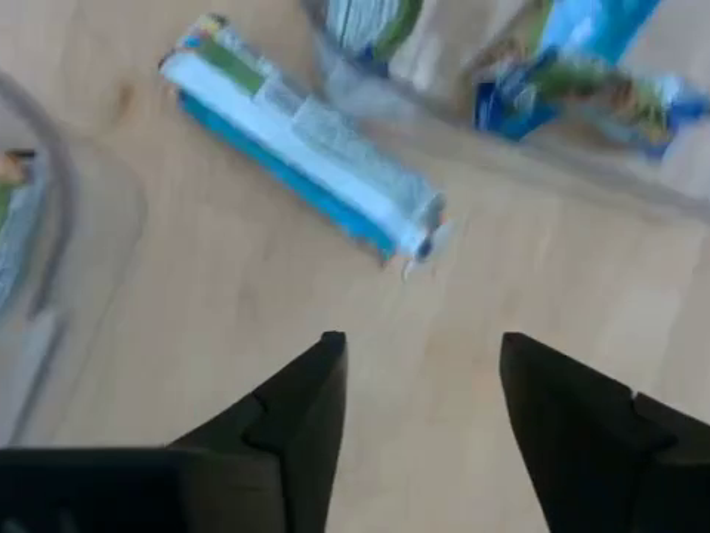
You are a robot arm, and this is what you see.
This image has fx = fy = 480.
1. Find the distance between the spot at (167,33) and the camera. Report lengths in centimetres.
Roughly 20.7 cm
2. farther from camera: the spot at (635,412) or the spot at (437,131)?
The spot at (437,131)
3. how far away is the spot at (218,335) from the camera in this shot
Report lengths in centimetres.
Roughly 22.4 cm
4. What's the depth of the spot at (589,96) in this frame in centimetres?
Roughly 21.4 cm
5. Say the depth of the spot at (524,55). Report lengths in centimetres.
Roughly 21.3 cm
